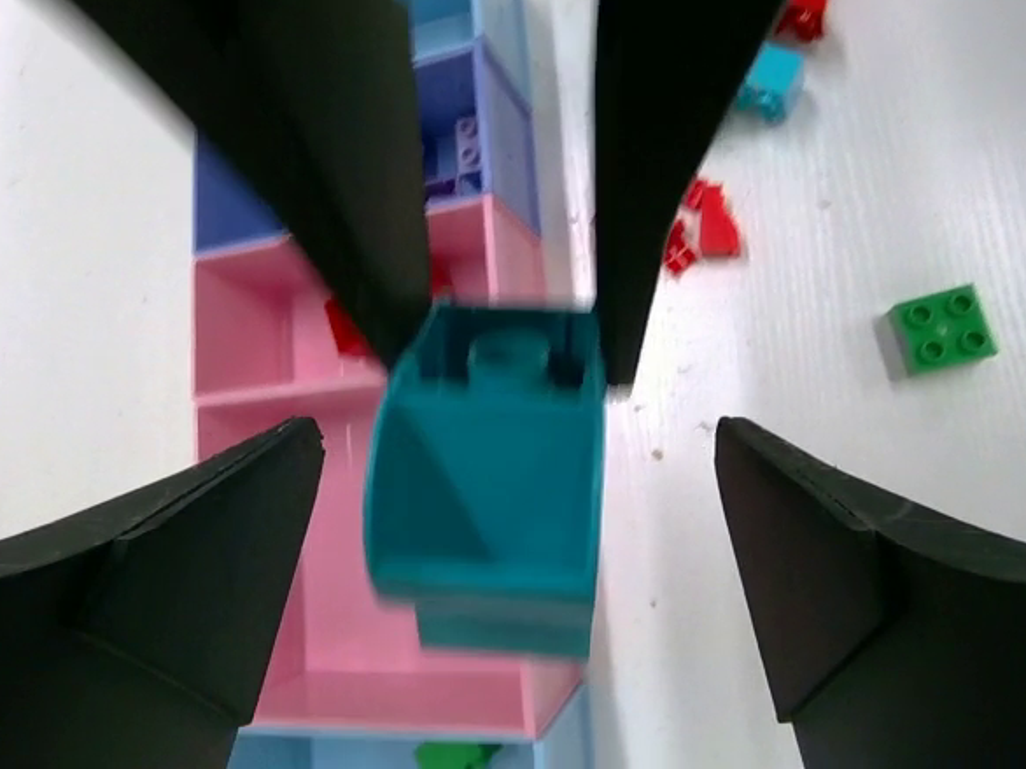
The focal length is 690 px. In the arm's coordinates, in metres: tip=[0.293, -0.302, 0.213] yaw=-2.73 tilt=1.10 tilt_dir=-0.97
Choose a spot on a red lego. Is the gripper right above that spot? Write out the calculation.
Red lego: pixel (804, 16)
Spot straight below the gripper: (512, 432)
Gap right in the picture ≈ 0.077 m
Gap up in the picture ≈ 0.196 m
Picture right, in the arm's axes = (cos(yaw), sin(yaw)) = (cos(-2.73), sin(-2.73)) = (-0.916, -0.400)
Picture up, in the arm's axes = (-sin(yaw), cos(yaw)) = (0.400, -0.916)
Move = gap right * picture right + gap up * picture up = 0.077 * (-0.916, -0.400) + 0.196 * (0.400, -0.916) = (0.008, -0.210) m
Target = tip + move = (0.293, -0.302) + (0.008, -0.210) = (0.301, -0.512) m
Length of the move = sqrt(0.008^2 + (-0.210)^2) = 0.210 m
Lined up (within 0.02 m)? 0.210 >= 0.02, so no
